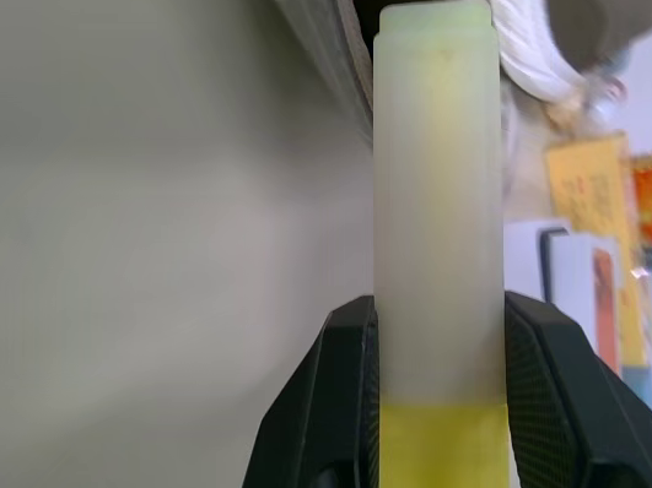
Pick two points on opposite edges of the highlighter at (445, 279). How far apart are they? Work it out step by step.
True size ≈ 2.4 cm
Endpoints: (374, 280), (502, 279)
Size in pixels = √((502 − 374)² + (280 − 279)²) = 128 px
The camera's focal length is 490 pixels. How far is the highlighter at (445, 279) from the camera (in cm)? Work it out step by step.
Distance = focal length × true size / size in pixels = 490 × 2.4 / 128 = 9.2 cm
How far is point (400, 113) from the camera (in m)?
0.092
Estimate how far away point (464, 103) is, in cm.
9.1
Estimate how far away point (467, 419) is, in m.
0.087
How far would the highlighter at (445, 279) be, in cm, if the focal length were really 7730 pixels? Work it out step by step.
Distance = focal length × true size / size in pixels = 7730 × 2.4 / 128 = 144.9 cm
